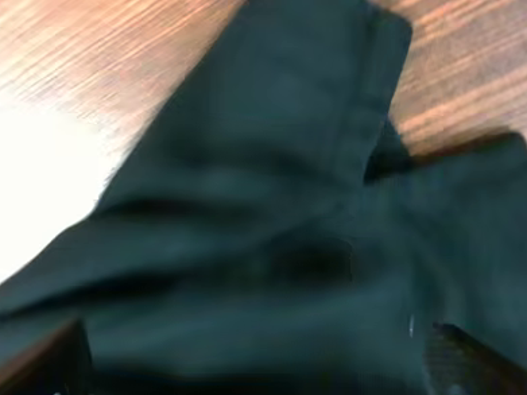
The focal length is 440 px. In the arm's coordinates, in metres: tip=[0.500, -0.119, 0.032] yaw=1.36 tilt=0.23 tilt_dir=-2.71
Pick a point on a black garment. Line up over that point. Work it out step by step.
Black garment: pixel (275, 251)
Spot straight below the gripper: (285, 266)
Offset right in the picture ≈ -0.003 m
Offset up in the picture ≈ 0.005 m
Picture right, in the arm's axes = (cos(yaw), sin(yaw)) = (cos(1.36), sin(1.36)) = (0.209, 0.978)
Picture up, in the arm's axes = (-sin(yaw), cos(yaw)) = (-0.978, 0.209)
Move = offset right · picture right + offset up · picture up = -0.003 · (0.209, 0.978) + 0.005 · (-0.978, 0.209) = (-0.006, -0.002) m
Goal = tip + move = (0.500, -0.119) + (-0.006, -0.002) = (0.494, -0.121) m
Length of the move = √((-0.006)² + (-0.002)²) = 0.006 m
Lined up already (within 0.02 m)? 0.006 < 0.02, so yes
